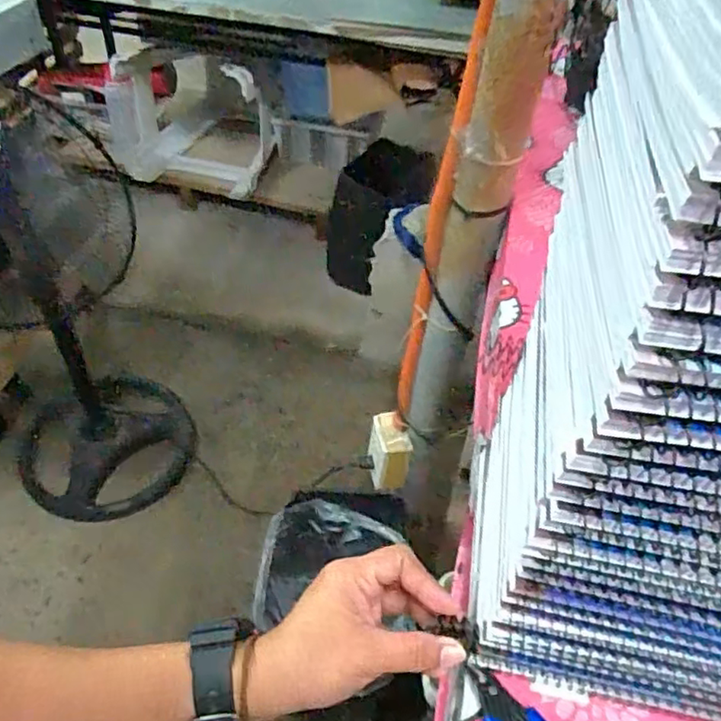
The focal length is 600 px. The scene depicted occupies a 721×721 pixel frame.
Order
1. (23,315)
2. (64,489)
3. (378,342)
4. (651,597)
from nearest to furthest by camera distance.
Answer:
(651,597), (23,315), (64,489), (378,342)

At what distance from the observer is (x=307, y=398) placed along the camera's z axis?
1536mm

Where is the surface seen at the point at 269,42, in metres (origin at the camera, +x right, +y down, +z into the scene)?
(-0.252, -0.856, 1.644)

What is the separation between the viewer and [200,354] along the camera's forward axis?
5.472ft

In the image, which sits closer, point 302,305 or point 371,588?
point 371,588

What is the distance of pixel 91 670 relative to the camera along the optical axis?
31.1cm

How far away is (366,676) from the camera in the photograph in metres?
0.314

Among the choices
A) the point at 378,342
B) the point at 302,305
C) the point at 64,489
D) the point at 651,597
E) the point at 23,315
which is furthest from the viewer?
the point at 302,305

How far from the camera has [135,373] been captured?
1.514 m

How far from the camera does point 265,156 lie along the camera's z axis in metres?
2.094

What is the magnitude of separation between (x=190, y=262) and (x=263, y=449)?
82.4 cm

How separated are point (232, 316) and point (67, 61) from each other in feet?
3.333

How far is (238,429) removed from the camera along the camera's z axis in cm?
146.4

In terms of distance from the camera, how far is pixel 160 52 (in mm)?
1822

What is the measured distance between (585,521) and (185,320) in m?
1.706

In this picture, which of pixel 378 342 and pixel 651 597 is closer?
pixel 651 597

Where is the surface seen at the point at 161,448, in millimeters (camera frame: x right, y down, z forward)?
(-485, 215, 1417)

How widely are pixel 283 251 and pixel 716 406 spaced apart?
189.1cm

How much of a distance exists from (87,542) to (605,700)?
1175mm

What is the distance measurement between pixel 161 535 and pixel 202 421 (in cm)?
30.8

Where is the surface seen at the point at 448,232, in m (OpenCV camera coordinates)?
(0.095, -0.142, 0.694)

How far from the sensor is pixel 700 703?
1.060ft

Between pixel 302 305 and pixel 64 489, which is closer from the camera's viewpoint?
pixel 64 489
